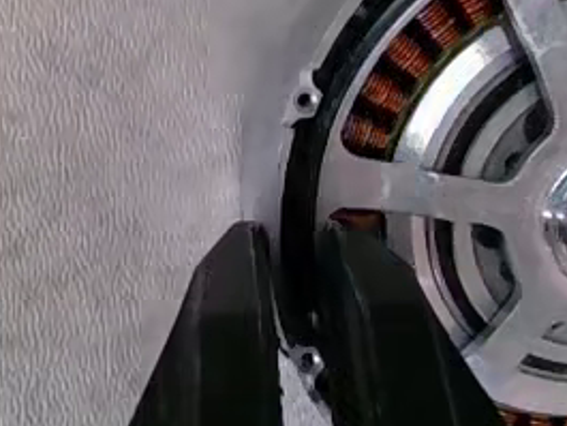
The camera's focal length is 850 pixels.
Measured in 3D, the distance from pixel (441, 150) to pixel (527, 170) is one centimetre.
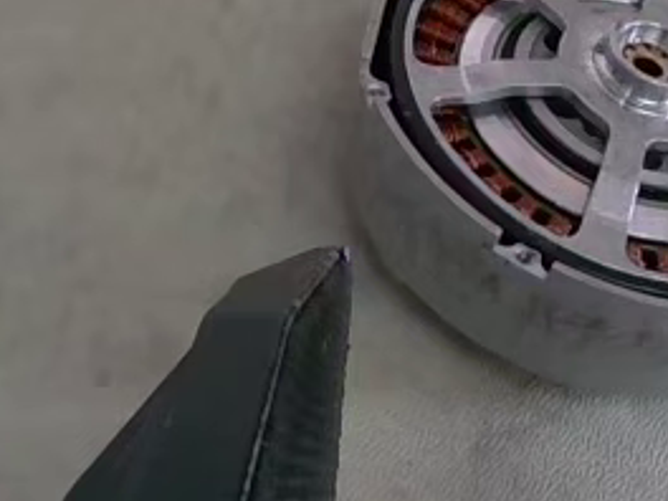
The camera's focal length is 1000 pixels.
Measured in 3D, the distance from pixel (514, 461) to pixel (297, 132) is seven centimetres.
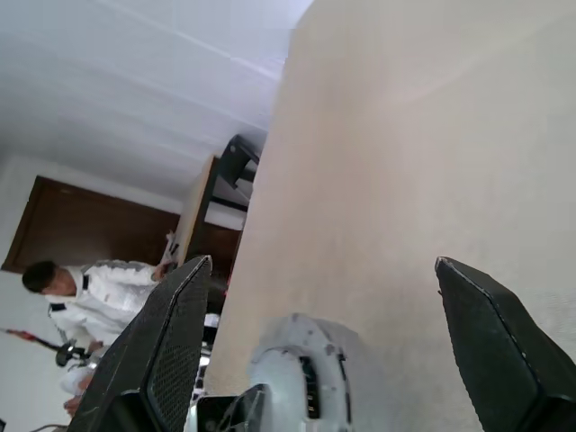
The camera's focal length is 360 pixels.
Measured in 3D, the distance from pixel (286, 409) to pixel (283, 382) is one centimetre.
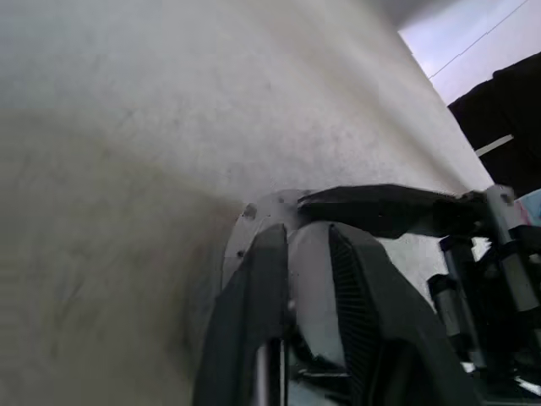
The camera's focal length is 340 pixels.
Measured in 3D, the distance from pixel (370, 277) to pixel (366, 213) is seven centimetres.
